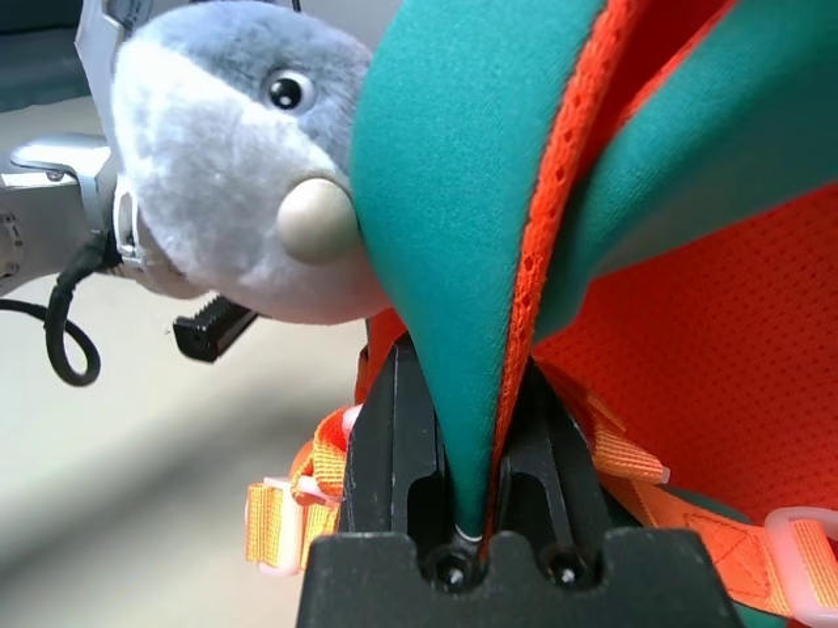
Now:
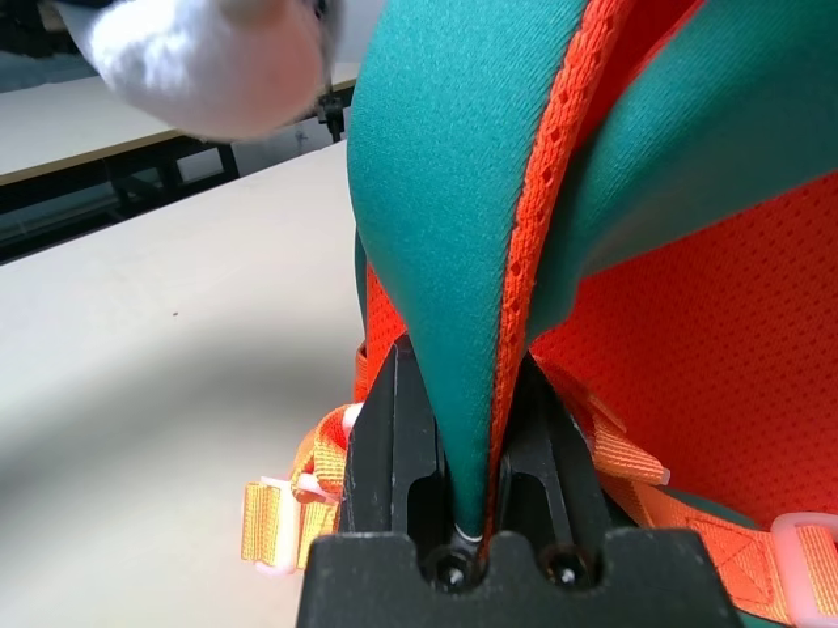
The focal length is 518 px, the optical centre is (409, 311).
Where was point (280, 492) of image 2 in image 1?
[282, 493]
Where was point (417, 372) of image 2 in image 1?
on the gripper
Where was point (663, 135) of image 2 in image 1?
moved
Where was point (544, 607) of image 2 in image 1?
on the gripper
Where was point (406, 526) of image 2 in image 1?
on the gripper
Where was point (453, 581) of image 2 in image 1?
on the gripper
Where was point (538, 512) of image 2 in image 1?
on the gripper
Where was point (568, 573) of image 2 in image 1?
on the gripper
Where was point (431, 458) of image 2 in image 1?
on the gripper
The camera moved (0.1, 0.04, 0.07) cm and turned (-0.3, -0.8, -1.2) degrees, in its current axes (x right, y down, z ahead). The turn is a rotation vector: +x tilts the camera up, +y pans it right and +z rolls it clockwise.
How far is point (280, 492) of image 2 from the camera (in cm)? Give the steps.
Match in image 1: (282, 493)
Lens distortion: small
With the camera's turn undone = (282, 493) rotated by (0.3, 0.8, 1.2) degrees = (286, 487)
Shift in x = 286 - 280 = 6 px, too small to triangulate
Depth ≈ 16.9 cm
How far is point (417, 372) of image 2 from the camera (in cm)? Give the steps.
Match in image 1: it moves with the camera, so can't triangulate
Depth ≈ 9.4 cm
